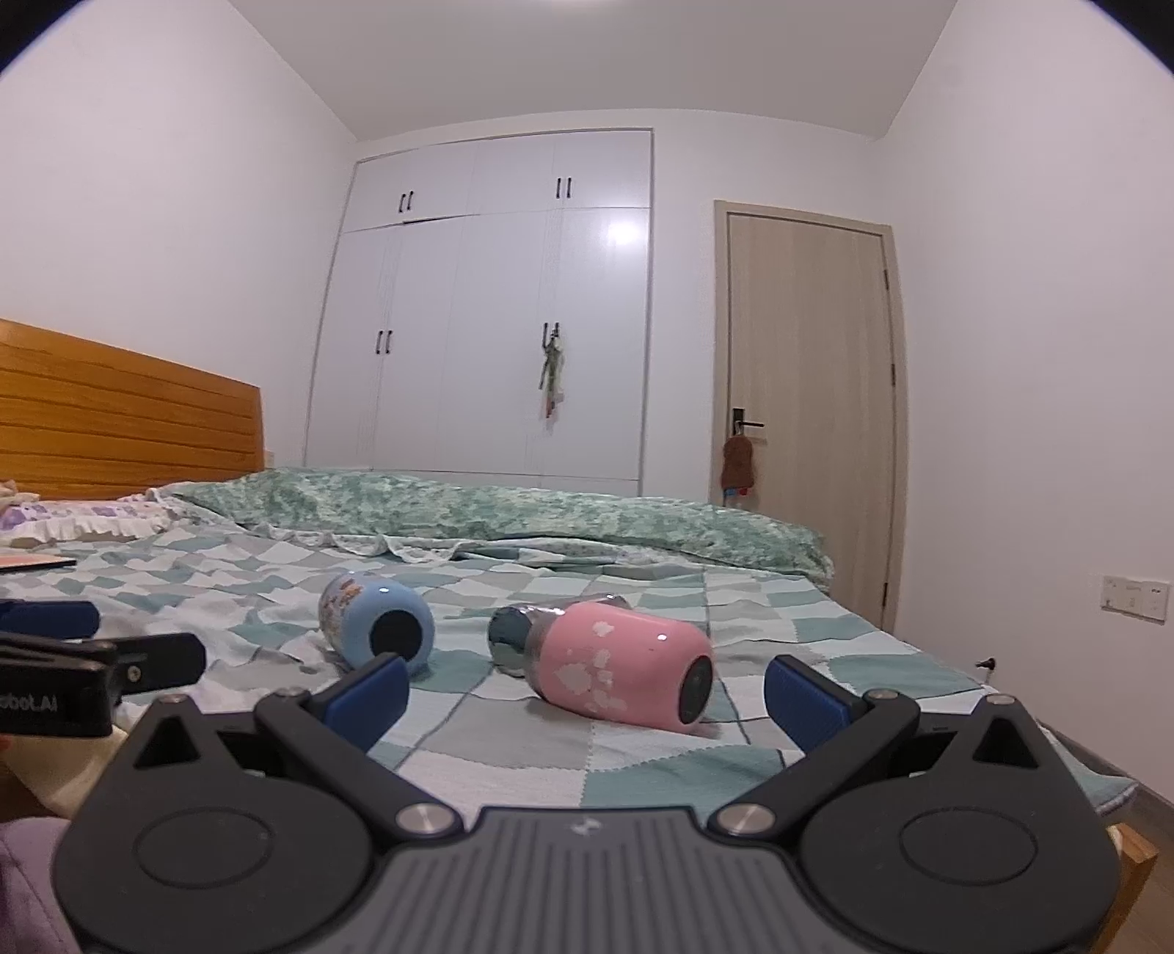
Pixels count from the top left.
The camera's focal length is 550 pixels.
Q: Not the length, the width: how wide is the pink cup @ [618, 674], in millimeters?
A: around 72 millimeters
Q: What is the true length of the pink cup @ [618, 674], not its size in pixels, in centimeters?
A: around 12.7 centimeters
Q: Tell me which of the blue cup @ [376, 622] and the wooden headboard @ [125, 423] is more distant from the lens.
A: the wooden headboard
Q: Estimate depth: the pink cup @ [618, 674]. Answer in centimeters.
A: around 32.2 centimeters
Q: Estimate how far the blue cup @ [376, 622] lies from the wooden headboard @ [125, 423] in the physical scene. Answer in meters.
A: around 1.720 meters
